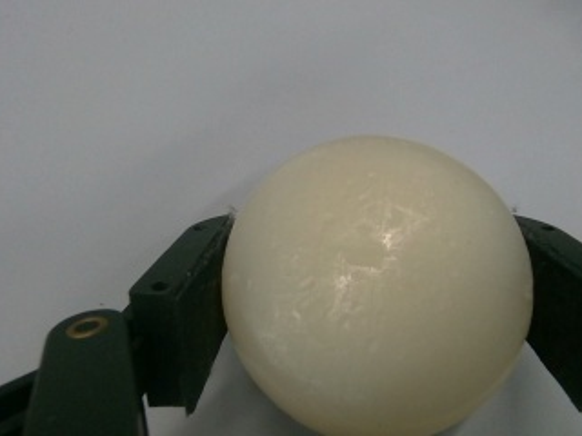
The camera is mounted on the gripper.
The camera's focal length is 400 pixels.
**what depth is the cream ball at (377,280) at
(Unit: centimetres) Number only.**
6

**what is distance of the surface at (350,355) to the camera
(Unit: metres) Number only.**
0.06

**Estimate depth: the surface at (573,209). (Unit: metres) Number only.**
0.12

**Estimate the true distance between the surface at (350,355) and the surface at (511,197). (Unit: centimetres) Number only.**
9

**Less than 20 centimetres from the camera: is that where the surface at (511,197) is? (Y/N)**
Y

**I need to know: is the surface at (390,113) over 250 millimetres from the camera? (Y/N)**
N

